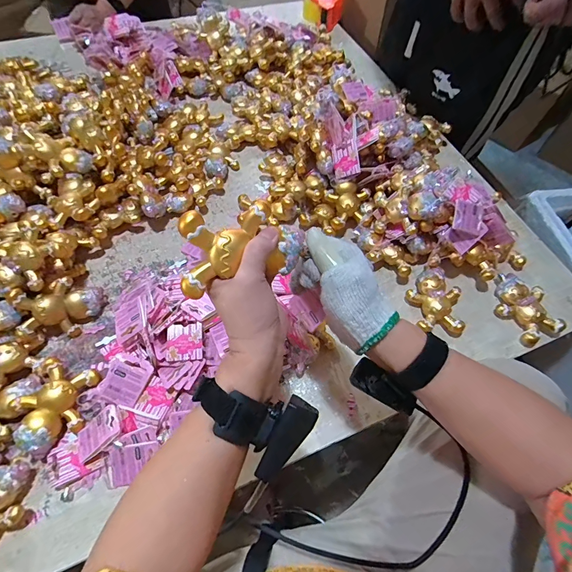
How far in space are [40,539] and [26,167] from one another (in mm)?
526

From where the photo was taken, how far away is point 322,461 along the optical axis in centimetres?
110.0

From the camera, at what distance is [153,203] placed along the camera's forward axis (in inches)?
23.13

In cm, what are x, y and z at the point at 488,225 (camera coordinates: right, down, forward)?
(32.7, -9.7, 54.0)

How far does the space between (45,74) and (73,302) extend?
61.7 cm

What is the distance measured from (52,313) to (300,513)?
777mm

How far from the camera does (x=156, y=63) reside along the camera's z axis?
0.758 m

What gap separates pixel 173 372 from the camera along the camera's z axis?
45.9cm

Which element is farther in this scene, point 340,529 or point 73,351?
point 73,351

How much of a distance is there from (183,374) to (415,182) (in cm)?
46.7

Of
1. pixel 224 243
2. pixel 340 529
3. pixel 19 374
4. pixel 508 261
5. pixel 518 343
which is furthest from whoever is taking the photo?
pixel 508 261

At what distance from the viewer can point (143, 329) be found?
470 mm

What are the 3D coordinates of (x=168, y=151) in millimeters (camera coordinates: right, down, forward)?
(-245, -284, 717)

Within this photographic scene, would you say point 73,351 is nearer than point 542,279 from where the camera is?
Yes

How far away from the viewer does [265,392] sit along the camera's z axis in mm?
294

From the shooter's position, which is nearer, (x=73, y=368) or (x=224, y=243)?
(x=224, y=243)

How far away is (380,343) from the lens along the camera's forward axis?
30.9cm

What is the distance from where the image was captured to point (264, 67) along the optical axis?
2.647 ft

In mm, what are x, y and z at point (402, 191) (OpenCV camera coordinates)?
(194, -157, 558)

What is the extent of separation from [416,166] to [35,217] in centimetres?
65.4

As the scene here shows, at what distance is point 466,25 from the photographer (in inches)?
22.68

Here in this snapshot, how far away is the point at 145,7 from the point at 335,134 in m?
0.929

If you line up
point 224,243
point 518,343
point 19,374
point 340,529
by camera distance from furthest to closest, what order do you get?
point 518,343
point 19,374
point 340,529
point 224,243
